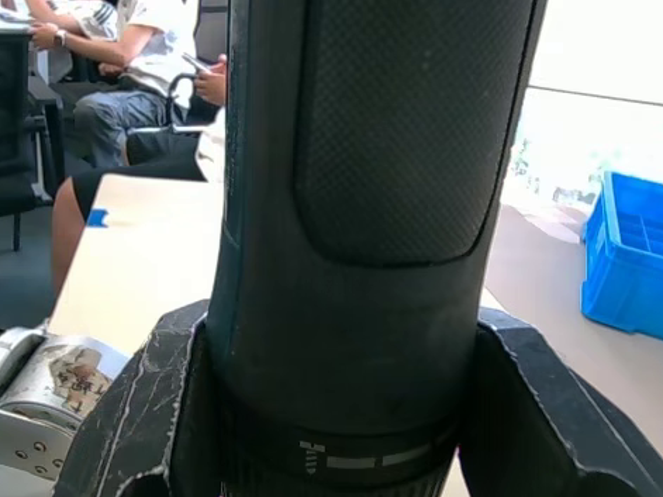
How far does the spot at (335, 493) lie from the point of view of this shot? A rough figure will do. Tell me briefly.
In this image, the depth of the spot at (335, 493) is roughly 7 centimeters.
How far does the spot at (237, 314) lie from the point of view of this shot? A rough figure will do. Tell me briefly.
In this image, the depth of the spot at (237, 314) is roughly 7 centimeters.
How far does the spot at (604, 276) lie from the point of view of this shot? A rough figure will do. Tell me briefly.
In this image, the depth of the spot at (604, 276) is roughly 51 centimeters.
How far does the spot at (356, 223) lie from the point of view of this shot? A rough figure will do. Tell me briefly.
In this image, the depth of the spot at (356, 223) is roughly 6 centimeters.
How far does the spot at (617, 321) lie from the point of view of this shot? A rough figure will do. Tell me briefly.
In this image, the depth of the spot at (617, 321) is roughly 52 centimeters.
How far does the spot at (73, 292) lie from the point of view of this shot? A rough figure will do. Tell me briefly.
In this image, the depth of the spot at (73, 292) is roughly 44 centimeters.
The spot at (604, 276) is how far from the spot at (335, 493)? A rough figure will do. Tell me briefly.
As the crow flies, the spot at (335, 493) to the spot at (604, 276) is 50 centimeters.
